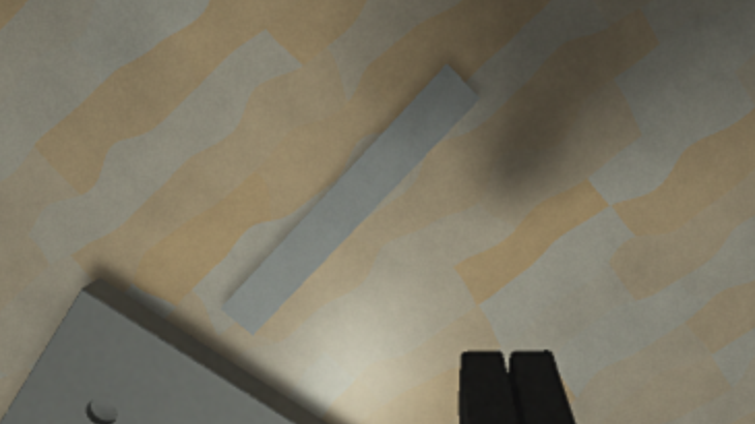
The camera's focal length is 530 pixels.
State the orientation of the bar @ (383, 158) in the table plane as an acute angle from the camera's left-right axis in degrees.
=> 47
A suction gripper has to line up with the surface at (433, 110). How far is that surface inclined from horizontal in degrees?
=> 0
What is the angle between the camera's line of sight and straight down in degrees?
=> 12
